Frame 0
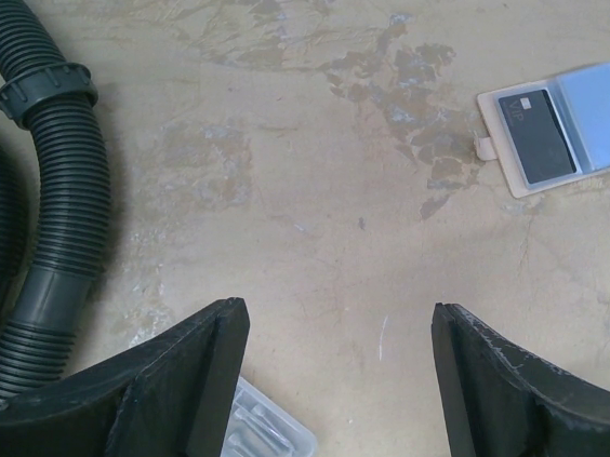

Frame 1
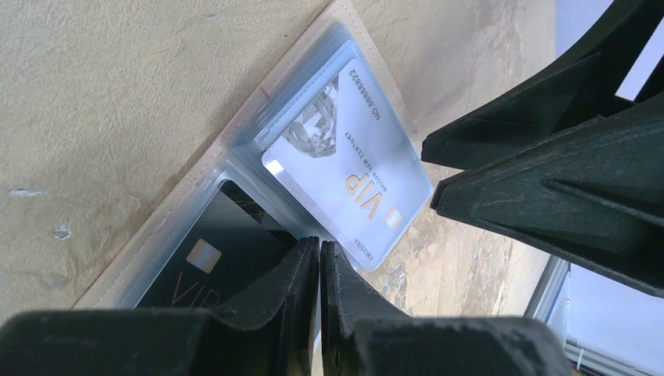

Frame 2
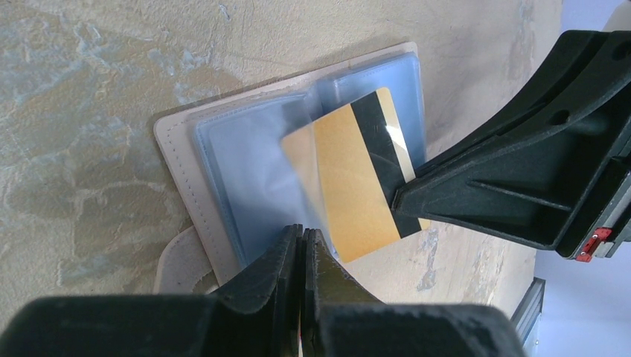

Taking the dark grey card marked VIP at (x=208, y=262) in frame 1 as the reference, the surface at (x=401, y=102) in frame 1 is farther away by 0.074 meters.
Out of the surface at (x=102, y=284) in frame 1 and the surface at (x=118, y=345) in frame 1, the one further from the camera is the surface at (x=102, y=284) in frame 1.
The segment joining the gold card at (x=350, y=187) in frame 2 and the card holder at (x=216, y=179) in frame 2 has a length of 0.066 meters.
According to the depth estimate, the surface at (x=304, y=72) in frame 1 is 0.129 meters from the camera.
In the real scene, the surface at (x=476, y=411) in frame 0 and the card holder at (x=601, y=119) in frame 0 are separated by 0.418 meters, point to point.
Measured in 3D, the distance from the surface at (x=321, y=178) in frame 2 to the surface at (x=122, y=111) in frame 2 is 0.087 meters.
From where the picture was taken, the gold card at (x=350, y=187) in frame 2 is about 0.162 meters away.
